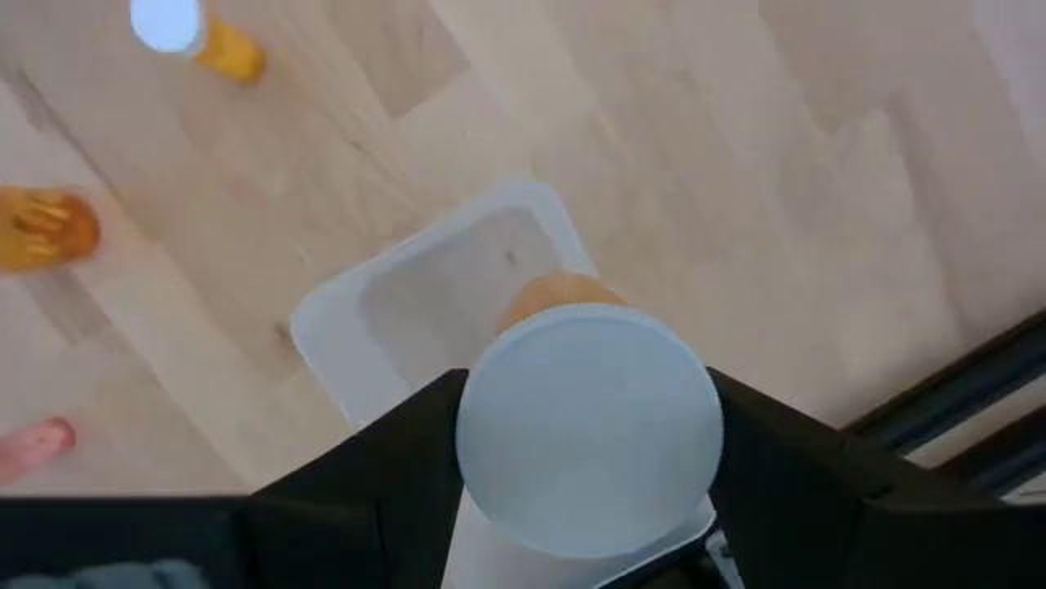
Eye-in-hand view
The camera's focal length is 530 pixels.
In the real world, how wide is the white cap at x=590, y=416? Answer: 4.4 cm
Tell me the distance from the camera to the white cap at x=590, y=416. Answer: 8.4 cm
